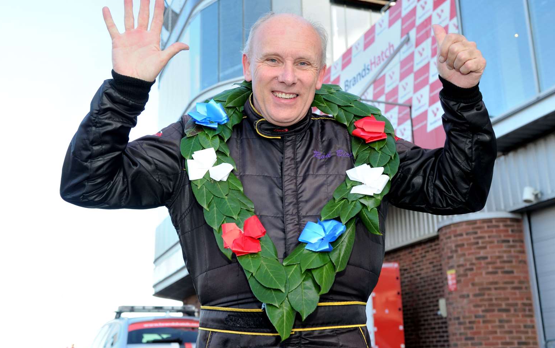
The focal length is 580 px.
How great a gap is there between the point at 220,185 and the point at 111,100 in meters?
0.48

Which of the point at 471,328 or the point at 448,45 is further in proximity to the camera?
the point at 471,328

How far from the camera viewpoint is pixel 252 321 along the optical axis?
1942mm

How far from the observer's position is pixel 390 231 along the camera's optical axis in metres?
12.7

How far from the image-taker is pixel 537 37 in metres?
8.08

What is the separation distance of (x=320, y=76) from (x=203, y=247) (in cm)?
86

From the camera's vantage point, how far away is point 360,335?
1.99 metres

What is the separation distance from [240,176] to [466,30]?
870 cm

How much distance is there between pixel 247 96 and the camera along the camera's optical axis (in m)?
2.49

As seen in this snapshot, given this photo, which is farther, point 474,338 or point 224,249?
point 474,338

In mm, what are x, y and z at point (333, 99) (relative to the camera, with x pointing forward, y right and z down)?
(2506, 239, -320)

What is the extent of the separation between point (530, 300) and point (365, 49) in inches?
261

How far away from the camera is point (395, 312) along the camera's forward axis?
35.3 ft

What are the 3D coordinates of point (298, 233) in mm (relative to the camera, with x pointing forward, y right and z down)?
(2079, 74, 211)

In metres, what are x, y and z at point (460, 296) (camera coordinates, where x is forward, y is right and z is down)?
(9.02, 2.82, 1.89)

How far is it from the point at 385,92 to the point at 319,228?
10.4 metres

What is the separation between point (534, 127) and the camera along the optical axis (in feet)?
26.6

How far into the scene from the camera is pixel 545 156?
8361 millimetres

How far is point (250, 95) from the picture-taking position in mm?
2479

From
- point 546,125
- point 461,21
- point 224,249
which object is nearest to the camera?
point 224,249

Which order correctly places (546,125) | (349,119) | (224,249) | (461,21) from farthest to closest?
(461,21)
(546,125)
(349,119)
(224,249)

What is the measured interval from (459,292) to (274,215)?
766 cm
